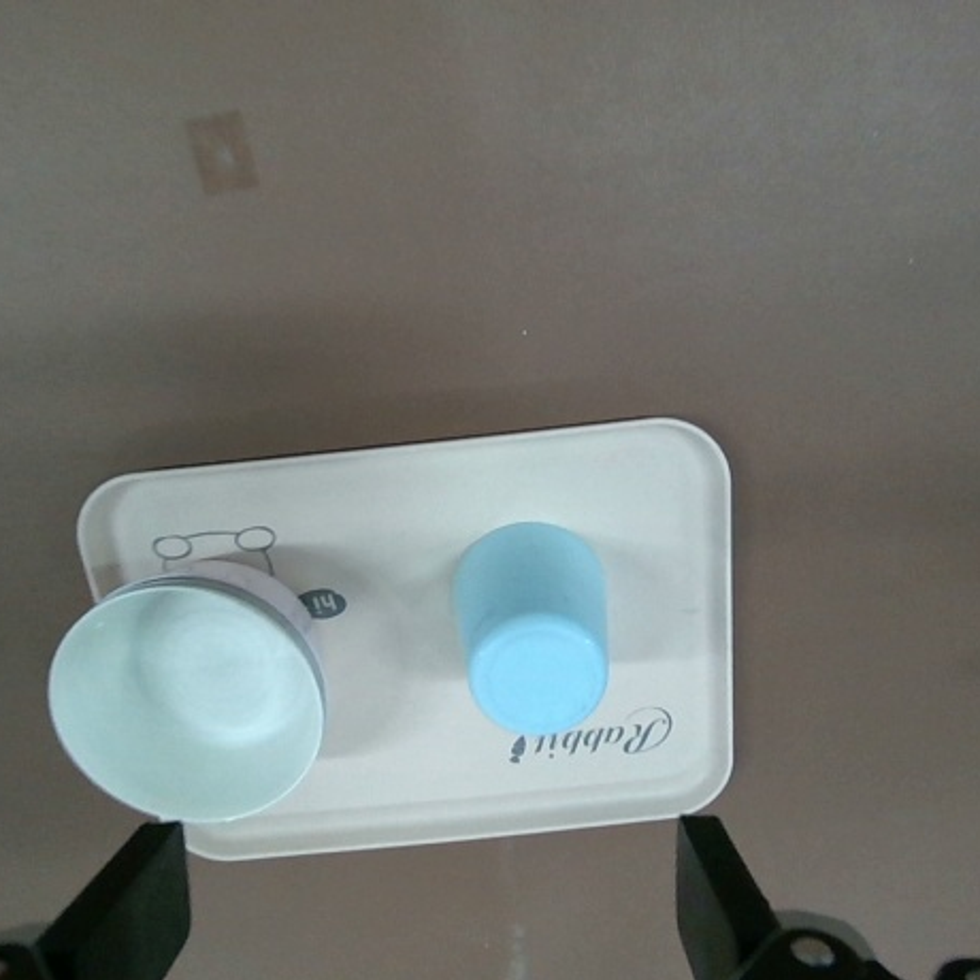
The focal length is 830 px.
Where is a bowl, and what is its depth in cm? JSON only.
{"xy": [186, 706], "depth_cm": 40.8}
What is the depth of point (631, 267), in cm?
35.6
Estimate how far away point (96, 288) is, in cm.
35.6
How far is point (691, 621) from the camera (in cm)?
41.2
